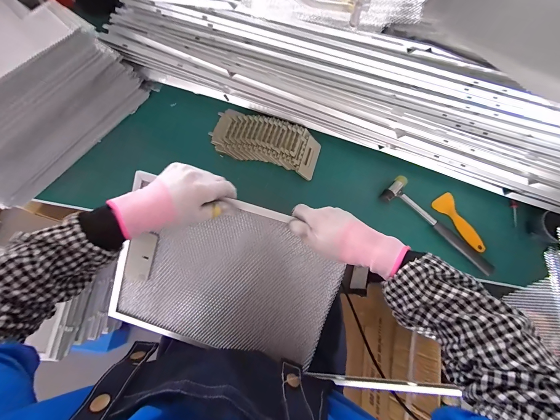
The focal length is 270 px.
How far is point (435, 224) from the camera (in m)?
0.519
